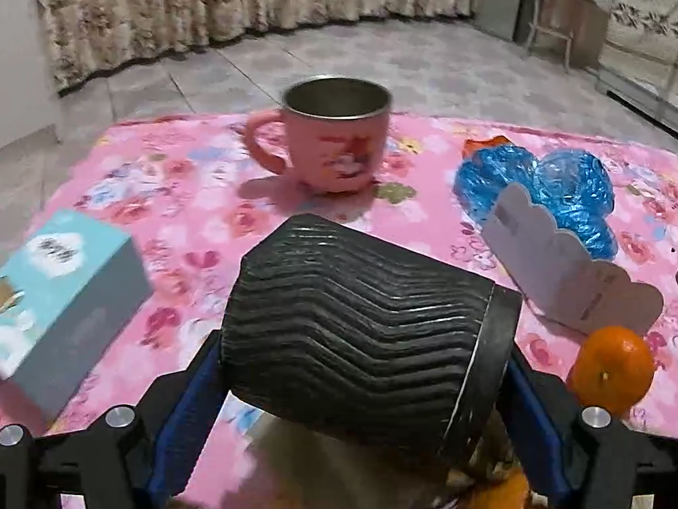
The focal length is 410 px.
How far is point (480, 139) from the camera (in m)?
0.37
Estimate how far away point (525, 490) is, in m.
0.12
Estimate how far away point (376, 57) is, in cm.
190.9
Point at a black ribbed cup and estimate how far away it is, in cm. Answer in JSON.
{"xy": [357, 327], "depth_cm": 9.7}
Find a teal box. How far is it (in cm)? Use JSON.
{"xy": [50, 300], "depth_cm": 16.2}
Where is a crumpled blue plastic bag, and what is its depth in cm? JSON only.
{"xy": [543, 193], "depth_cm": 25.3}
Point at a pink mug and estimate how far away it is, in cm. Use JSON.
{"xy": [337, 140], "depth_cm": 26.2}
